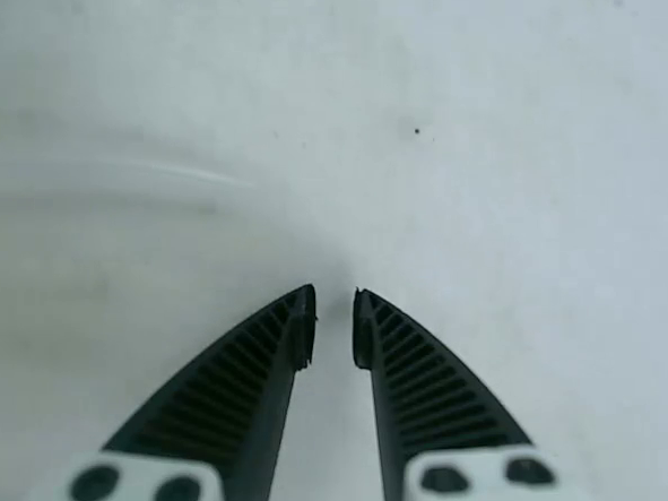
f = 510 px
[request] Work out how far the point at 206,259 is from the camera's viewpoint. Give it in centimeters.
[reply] 13.4
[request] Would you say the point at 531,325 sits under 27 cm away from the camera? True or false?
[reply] True
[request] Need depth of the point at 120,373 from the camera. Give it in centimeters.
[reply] 14.0
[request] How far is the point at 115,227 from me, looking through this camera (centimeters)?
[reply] 13.1
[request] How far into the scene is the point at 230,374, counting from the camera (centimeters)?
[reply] 10.2
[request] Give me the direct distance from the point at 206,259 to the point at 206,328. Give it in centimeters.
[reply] 1.9
